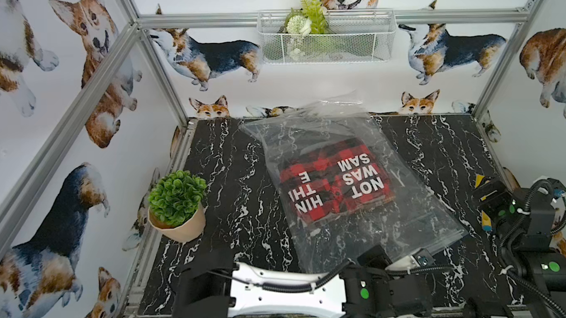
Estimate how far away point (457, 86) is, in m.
1.179
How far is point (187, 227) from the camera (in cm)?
82.8
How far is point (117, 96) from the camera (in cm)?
86.4
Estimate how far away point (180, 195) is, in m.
0.831
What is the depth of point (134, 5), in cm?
90.4
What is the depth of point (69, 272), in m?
0.676
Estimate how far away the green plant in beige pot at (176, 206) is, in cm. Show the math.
Edges: (148, 205), (204, 207)
True size ≈ 14.6 cm
Size in the image = √((204 - 148)² + (207 - 205)²) = 56 px
Focal length ≈ 310 px
Distance from the camera = focal length × true size / size in the image = 310 × 14.6 / 56 = 80.8 cm
